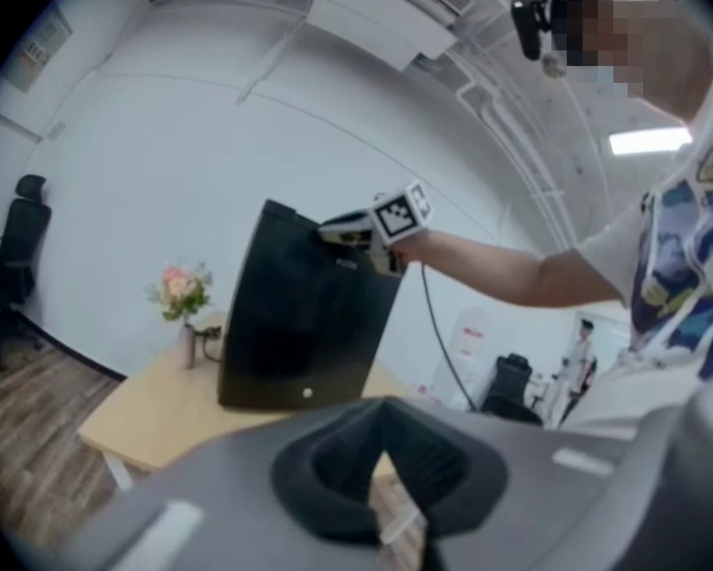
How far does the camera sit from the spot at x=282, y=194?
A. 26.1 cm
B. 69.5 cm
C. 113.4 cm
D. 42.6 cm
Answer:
C
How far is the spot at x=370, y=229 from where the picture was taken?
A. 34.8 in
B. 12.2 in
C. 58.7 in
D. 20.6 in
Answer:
B
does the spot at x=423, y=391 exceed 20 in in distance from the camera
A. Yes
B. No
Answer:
A
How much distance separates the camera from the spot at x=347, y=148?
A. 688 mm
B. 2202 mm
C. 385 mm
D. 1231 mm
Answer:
D
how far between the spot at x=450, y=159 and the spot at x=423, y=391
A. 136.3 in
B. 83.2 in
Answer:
B
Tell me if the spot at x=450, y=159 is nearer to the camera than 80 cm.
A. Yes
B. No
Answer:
B
